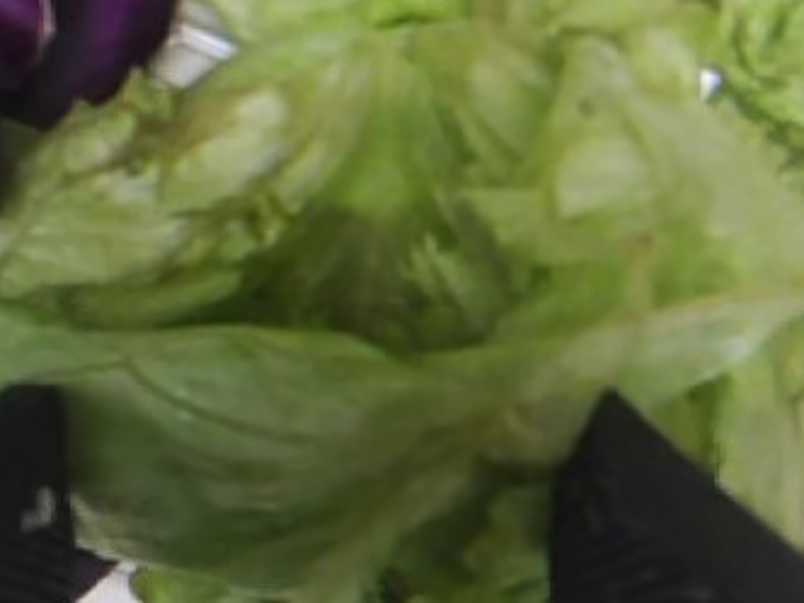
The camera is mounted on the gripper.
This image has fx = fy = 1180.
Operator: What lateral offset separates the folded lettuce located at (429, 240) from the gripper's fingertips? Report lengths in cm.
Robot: 1.3 cm to the right
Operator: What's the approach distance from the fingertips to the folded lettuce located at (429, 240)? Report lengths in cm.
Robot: roughly 2.0 cm
